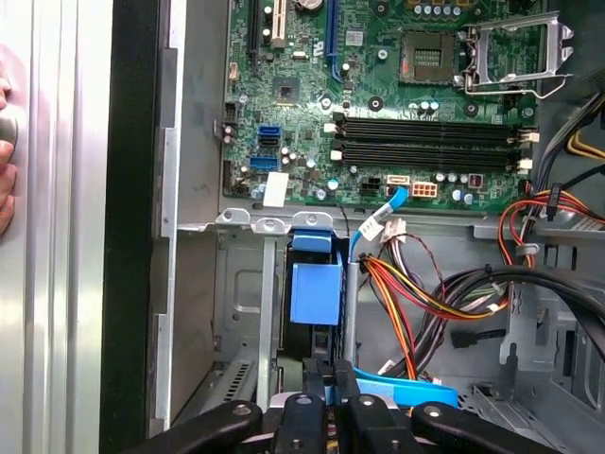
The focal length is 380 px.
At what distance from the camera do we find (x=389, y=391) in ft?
0.644

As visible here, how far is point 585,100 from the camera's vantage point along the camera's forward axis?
289 mm

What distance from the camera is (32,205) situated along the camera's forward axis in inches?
12.87

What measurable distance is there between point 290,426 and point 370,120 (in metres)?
0.245

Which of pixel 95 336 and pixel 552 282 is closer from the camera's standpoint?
pixel 552 282

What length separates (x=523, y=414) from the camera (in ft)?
0.902

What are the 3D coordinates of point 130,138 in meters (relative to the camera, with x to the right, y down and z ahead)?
(-0.068, -0.037, 0.146)

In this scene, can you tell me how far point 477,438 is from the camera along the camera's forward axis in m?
0.092

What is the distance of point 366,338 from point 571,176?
0.699ft

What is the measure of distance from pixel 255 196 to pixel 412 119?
13.8 cm

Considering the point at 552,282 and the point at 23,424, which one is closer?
the point at 552,282

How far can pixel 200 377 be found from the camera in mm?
270

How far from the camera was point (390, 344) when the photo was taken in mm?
315

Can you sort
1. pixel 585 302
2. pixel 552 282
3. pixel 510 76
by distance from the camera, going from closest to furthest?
pixel 585 302 → pixel 552 282 → pixel 510 76

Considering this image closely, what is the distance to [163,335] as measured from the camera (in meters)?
0.155

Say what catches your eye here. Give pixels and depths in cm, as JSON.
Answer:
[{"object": "disk", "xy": [315, 292], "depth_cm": 16.2}]

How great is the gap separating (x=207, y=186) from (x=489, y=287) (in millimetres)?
229

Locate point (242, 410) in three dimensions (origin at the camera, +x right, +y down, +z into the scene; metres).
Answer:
(-0.017, 0.050, 0.104)
